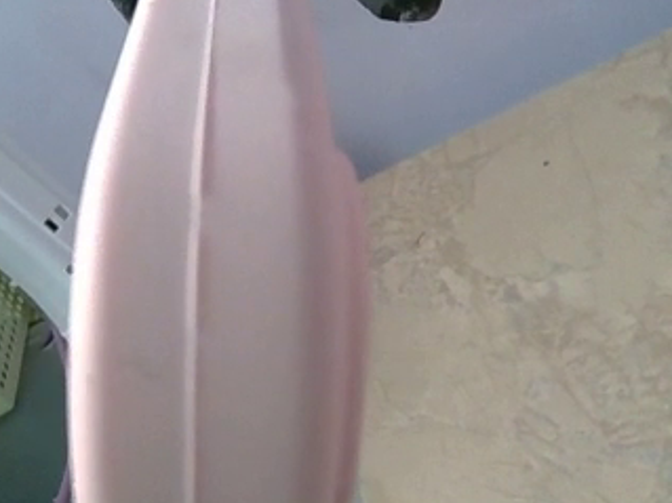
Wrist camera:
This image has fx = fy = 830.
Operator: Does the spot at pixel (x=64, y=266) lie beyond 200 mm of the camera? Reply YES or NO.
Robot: YES.
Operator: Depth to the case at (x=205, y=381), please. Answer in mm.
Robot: The case at (x=205, y=381) sits about 47 mm away.
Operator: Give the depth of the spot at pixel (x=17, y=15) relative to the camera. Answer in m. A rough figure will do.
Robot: Maybe 0.69 m.
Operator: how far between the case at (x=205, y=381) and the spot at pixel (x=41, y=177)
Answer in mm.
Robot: Estimated: 430 mm.
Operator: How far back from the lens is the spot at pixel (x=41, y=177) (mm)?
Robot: Maybe 444 mm.
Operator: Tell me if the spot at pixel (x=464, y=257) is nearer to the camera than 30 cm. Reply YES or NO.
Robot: NO.
